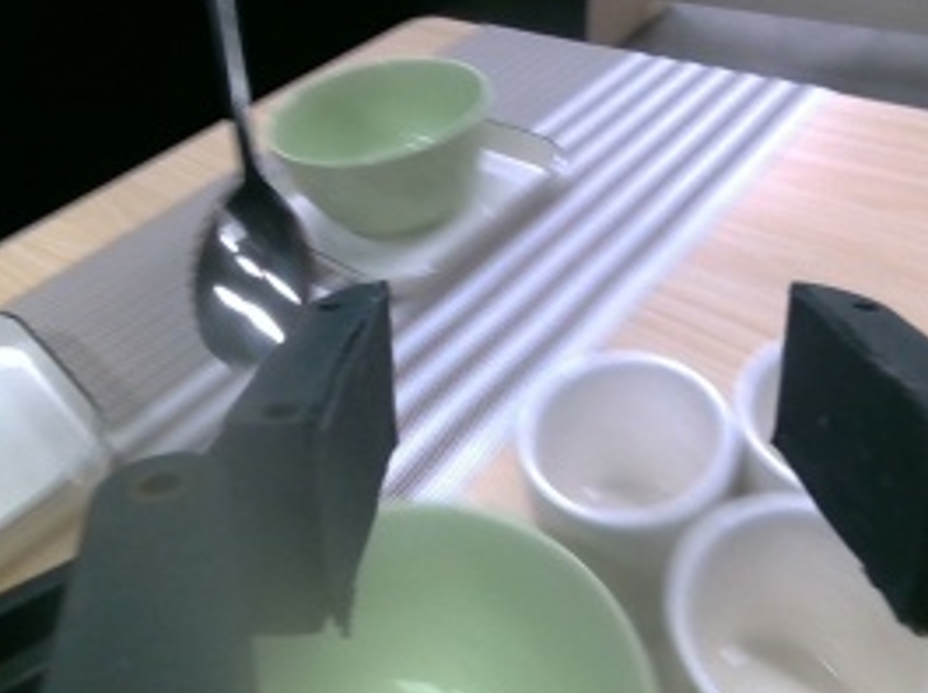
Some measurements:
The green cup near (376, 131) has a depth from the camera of 462 millimeters.
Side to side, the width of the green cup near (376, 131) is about 111 millimeters.
